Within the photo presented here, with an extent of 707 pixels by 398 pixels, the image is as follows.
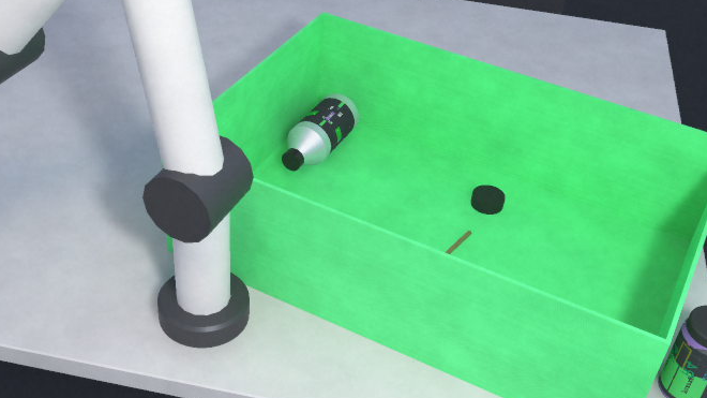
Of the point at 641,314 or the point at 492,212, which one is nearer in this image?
the point at 641,314

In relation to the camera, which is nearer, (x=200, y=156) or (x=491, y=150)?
(x=200, y=156)

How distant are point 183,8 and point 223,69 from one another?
698mm

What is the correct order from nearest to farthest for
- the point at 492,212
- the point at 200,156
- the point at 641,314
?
1. the point at 200,156
2. the point at 641,314
3. the point at 492,212

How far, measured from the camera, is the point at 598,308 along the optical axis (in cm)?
114.7

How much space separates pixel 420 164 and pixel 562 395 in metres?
0.475

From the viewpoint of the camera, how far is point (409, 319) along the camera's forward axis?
1.027 m

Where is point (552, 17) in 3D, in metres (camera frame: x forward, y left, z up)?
(1.764, -0.382, 0.348)

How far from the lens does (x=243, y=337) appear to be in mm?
1065

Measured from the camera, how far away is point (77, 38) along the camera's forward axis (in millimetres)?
1570

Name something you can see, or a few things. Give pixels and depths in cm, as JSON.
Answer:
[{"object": "jar", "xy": [701, 357], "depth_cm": 97.9}, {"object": "cap", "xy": [487, 200], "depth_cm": 127.4}, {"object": "bottle", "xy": [320, 131], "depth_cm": 129.8}]

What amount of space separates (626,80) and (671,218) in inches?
16.19

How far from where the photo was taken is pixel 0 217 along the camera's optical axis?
119.5cm

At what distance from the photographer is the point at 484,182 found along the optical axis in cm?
133.2

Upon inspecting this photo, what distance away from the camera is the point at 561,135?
1270 mm

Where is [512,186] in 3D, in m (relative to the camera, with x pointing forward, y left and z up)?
(1.331, -0.232, 0.019)

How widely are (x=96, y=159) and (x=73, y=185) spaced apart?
0.065m

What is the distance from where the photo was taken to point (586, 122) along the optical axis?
124.2cm
